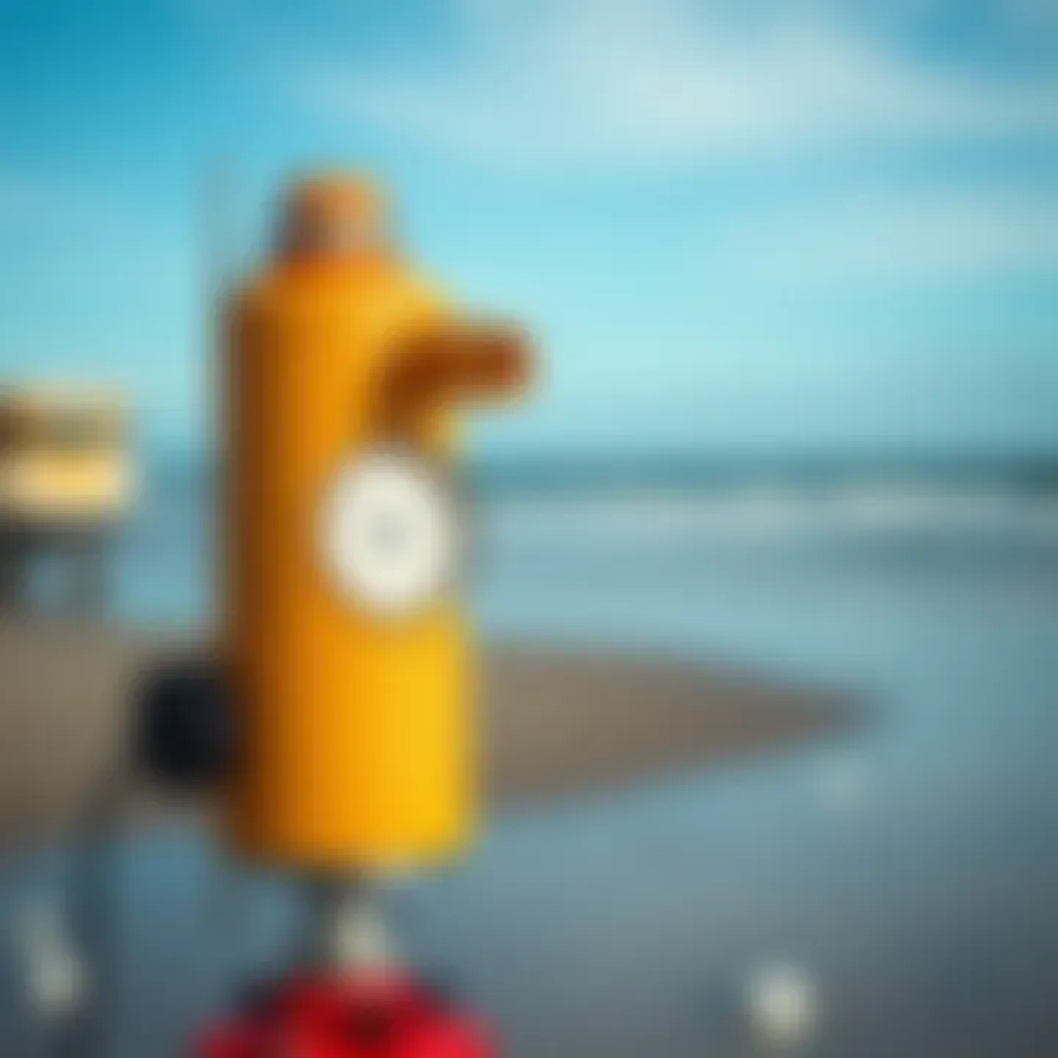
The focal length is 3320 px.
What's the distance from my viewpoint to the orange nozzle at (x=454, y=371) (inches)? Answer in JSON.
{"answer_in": 55.6}

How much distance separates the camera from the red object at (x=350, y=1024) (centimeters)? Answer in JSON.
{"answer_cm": 145.6}

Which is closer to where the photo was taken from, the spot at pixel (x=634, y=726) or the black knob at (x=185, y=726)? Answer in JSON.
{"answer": "black knob at (x=185, y=726)"}

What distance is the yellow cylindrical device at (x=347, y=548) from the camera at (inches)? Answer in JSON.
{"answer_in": 57.1}

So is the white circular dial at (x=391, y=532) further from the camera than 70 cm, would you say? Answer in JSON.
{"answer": true}

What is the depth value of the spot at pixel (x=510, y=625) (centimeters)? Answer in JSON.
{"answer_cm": 174.6}

